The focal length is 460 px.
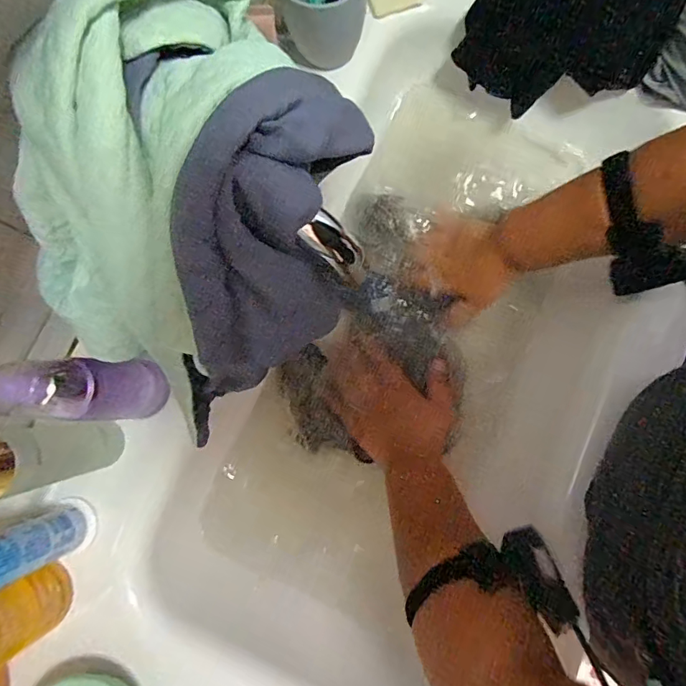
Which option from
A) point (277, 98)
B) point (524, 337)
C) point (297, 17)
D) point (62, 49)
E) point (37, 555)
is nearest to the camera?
point (62, 49)

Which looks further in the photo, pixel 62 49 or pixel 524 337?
pixel 524 337

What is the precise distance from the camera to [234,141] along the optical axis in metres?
0.184

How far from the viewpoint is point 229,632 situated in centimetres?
43.3

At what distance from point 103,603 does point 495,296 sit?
1.533 ft

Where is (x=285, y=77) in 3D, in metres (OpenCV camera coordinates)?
(-0.025, -0.120, 0.200)

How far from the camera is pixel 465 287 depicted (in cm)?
51.5

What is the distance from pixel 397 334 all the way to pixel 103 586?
35.7 cm

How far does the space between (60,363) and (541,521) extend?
0.407 metres

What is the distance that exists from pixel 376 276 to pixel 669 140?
30.0 cm

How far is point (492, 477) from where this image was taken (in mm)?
456

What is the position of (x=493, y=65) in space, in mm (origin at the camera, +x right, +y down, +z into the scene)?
(160, -295, 460)

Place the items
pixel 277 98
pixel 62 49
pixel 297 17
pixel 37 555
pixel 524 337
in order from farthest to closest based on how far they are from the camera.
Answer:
pixel 524 337 > pixel 297 17 > pixel 37 555 > pixel 277 98 > pixel 62 49

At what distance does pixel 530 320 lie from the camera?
475mm

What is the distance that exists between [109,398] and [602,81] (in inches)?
21.31

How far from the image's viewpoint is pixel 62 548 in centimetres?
38.6

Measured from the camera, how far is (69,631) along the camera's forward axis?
1.340 ft

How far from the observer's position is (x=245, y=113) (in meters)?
0.184

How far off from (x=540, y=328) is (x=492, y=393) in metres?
0.084

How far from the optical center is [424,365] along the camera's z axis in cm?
51.5

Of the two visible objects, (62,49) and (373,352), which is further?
(373,352)

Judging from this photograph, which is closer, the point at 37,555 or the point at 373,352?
the point at 37,555

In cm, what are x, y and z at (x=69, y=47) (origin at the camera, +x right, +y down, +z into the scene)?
(-9.7, -10.6, 16.3)
